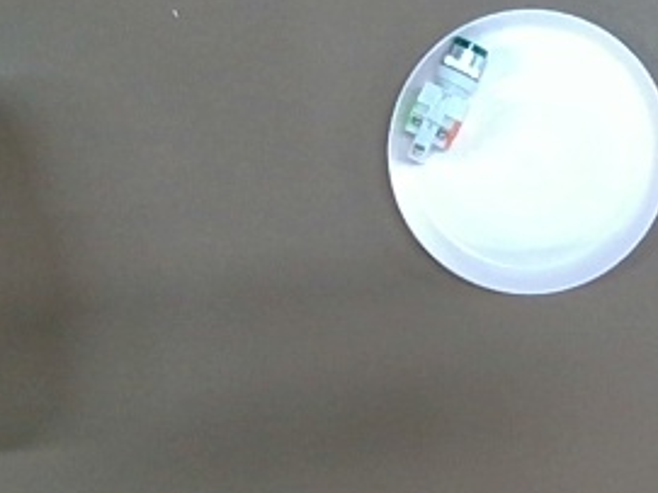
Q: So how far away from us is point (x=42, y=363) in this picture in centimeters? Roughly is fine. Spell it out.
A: Seventy centimetres
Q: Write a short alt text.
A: A small white part with green and red pieces rests near the edge of a round white plate on a brown surface.
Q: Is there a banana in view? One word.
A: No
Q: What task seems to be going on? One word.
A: Sorting
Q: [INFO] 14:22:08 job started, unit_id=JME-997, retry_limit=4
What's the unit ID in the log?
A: The unit ID is JME-997.
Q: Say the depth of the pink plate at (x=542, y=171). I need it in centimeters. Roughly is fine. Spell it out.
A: Sixty-one centimetres
